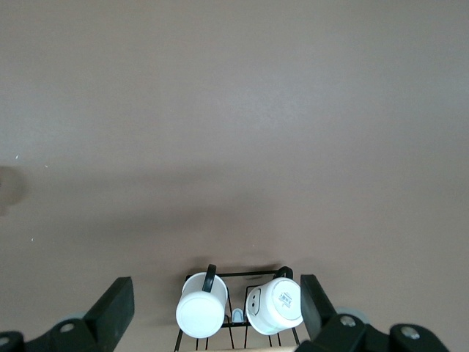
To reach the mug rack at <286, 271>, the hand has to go right.
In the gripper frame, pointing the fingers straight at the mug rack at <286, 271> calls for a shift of 4.6 inches to the right and 7.1 inches down.
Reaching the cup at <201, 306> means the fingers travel 1.9 inches to the left, 8.0 inches down and 12.2 inches forward.
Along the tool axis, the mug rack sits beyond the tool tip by 15.5 inches.
